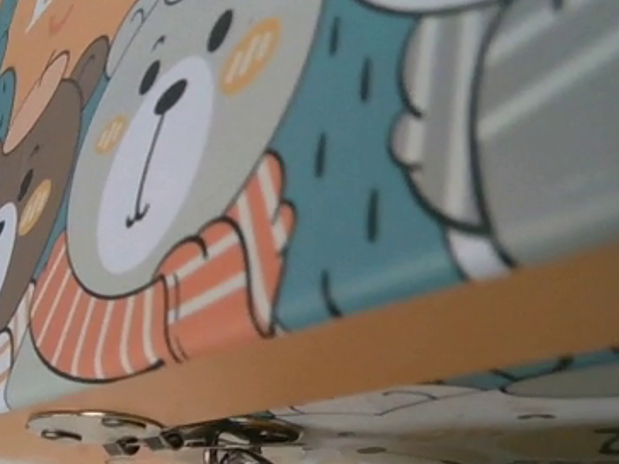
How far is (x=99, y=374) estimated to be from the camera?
2.52 inches

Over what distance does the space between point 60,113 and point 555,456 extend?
0.285 ft

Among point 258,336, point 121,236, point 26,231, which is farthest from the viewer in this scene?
point 26,231

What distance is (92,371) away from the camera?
6.5 centimetres

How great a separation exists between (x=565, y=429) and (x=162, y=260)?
5.1cm

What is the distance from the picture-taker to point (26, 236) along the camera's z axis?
0.092 meters

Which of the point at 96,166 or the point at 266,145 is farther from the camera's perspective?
the point at 96,166

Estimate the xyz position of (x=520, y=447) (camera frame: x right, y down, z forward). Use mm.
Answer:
(29, 29, 89)

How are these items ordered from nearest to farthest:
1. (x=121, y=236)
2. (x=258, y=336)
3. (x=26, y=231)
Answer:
(x=258, y=336)
(x=121, y=236)
(x=26, y=231)

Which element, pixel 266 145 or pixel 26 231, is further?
pixel 26 231

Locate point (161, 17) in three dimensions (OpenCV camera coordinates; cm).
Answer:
(-1.8, -2.6, 8.4)

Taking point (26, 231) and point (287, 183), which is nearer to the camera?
point (287, 183)

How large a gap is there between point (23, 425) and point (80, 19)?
6.3 centimetres

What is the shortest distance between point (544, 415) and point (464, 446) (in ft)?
0.065

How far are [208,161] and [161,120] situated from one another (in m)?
0.014

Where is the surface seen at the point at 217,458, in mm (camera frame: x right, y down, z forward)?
(-13, 32, 92)

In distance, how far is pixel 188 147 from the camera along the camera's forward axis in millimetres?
66

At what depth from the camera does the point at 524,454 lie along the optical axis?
94 millimetres

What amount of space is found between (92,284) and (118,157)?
0.61 inches

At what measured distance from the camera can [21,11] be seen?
0.474 ft

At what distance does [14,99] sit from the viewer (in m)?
0.124

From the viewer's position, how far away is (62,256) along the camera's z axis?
7.9 centimetres

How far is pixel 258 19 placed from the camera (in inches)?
2.56
